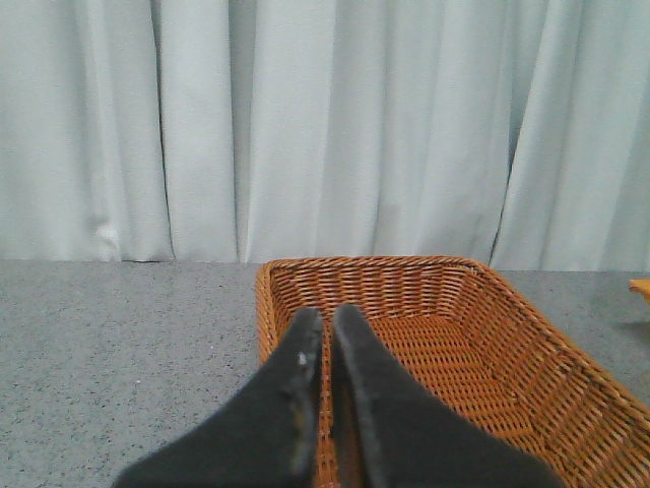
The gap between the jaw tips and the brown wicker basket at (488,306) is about 40.6 centimeters.
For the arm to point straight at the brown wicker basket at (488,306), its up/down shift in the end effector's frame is 17.4 centimeters down.
